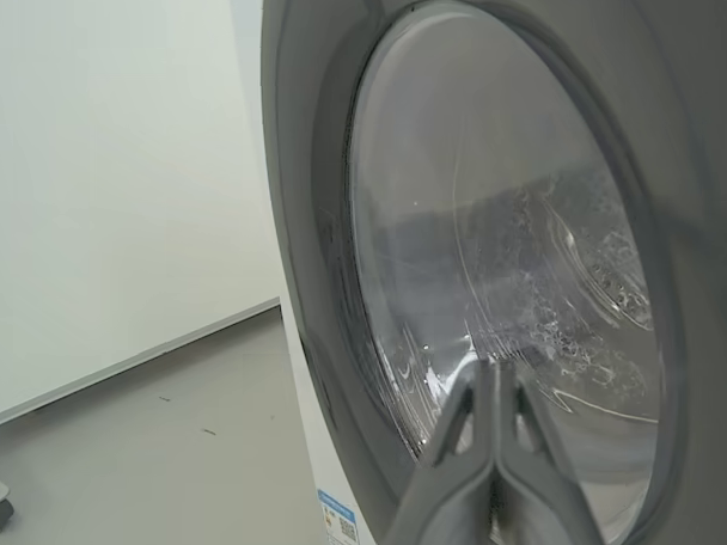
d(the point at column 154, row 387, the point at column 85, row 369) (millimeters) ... 117
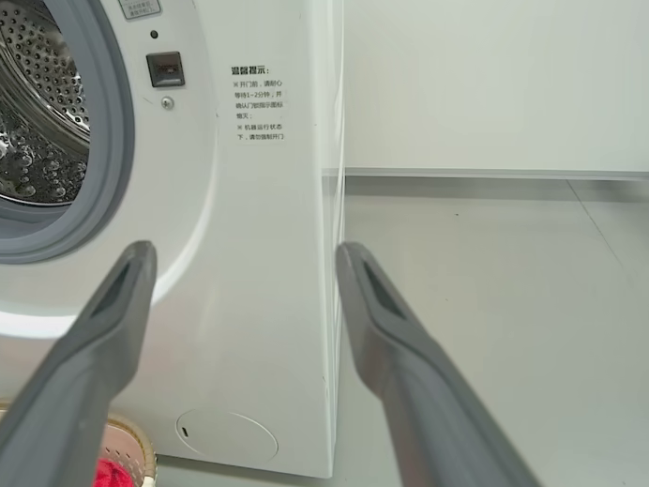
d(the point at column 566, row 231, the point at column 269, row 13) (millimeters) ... 811
